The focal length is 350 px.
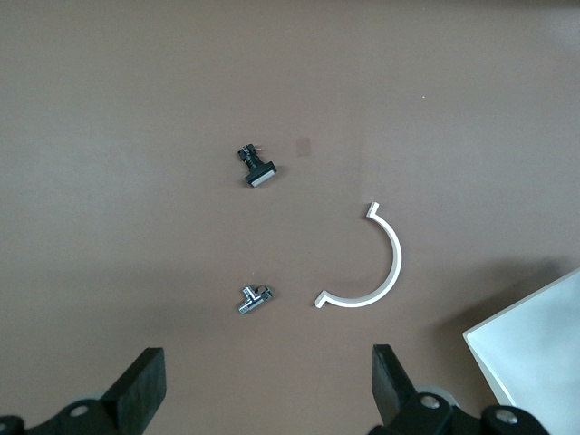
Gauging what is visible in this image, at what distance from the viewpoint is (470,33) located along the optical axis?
0.571m

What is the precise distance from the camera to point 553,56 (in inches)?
22.56

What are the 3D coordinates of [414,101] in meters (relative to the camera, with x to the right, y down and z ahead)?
(0.200, -0.198, 0.575)

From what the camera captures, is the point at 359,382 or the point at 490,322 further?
the point at 359,382

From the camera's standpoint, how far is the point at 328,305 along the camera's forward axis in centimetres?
58.6

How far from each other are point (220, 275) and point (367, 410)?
33.8 centimetres

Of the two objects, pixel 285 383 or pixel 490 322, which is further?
pixel 285 383

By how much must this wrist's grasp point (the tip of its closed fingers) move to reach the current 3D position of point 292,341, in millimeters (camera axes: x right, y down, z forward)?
(9, 138, 424)

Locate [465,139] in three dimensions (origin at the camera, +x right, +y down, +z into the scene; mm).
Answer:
(285, -136, 578)

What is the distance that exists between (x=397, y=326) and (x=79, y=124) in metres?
0.625

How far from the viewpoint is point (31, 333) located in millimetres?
585

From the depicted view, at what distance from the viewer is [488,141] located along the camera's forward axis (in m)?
0.578

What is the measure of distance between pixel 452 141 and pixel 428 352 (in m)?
0.355

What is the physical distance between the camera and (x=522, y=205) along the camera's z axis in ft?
1.909

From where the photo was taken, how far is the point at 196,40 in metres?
0.568

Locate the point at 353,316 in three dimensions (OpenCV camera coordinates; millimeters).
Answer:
(102, 159, 587)

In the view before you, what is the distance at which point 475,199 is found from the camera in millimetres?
581

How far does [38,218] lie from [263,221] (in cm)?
37.4

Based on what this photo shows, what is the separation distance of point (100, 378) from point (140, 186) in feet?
1.090

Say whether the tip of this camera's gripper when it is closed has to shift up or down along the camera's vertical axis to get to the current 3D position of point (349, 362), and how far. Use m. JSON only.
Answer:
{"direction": "down", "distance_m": 0.175}

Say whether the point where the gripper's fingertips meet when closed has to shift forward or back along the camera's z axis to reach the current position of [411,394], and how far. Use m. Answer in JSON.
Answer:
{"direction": "back", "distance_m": 0.051}

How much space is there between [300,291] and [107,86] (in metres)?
0.463

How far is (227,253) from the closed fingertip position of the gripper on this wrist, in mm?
429

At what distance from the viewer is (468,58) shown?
22.53 inches

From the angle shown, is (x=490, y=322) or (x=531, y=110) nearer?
(x=490, y=322)
